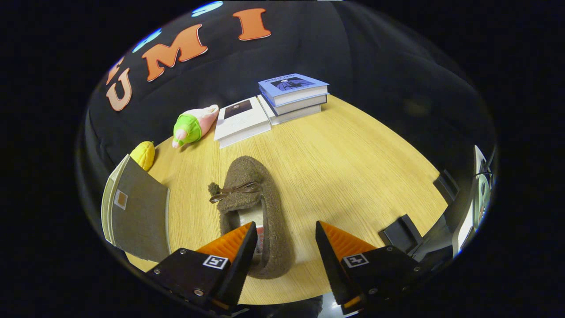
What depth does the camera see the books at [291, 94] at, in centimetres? around 32.9 centimetres
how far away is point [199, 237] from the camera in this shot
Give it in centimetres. around 20.8 centimetres
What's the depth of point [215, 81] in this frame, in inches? around 20.9 inches
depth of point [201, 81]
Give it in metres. around 0.501 metres
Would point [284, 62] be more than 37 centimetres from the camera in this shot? yes
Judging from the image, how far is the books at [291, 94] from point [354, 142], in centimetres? around 20.4 centimetres
